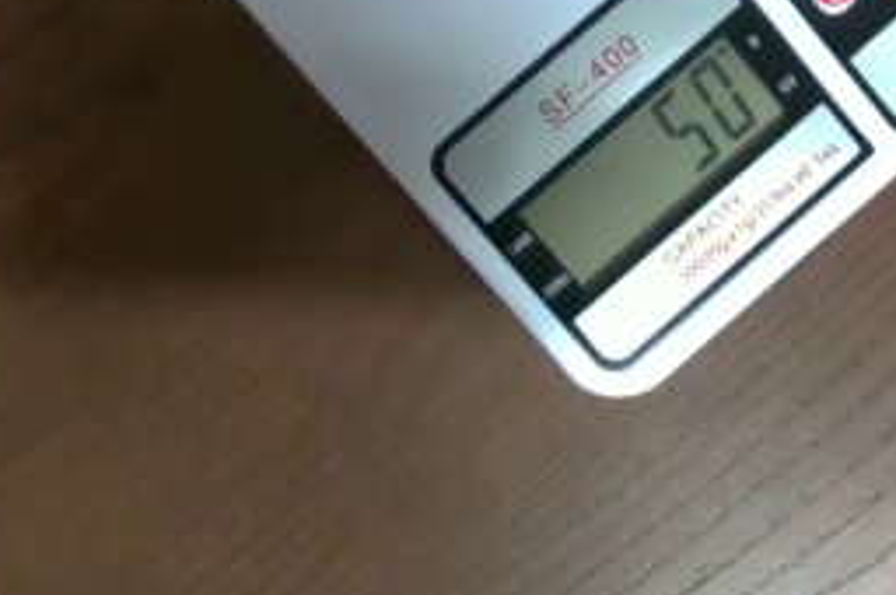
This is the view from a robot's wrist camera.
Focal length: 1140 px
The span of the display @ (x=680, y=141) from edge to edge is 1.9 cm.
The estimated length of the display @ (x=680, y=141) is 5.2 cm.
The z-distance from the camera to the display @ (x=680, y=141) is 21.7 cm.
